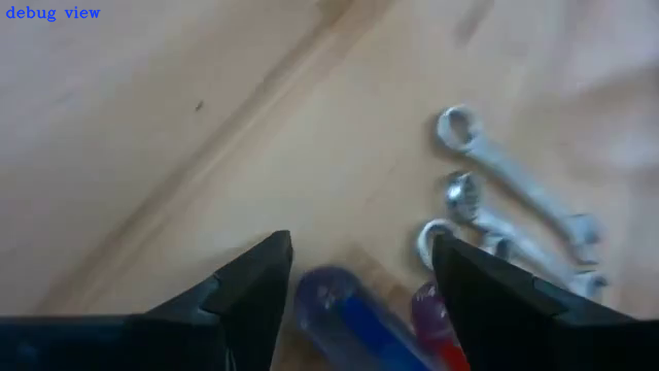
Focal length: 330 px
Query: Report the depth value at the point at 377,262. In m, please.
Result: 0.125 meters
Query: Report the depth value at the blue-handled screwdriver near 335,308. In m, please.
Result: 0.099 meters
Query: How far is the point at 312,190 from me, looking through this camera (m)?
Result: 0.117 meters
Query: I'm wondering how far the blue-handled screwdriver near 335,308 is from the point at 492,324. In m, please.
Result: 0.043 meters
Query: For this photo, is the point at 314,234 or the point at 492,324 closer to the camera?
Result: The point at 492,324
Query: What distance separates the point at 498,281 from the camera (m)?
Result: 0.071 meters
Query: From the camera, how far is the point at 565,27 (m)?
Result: 0.242 meters
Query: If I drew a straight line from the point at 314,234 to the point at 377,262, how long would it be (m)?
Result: 0.028 meters
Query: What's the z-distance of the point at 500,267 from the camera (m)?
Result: 0.079 meters
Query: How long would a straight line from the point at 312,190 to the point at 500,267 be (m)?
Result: 0.063 meters
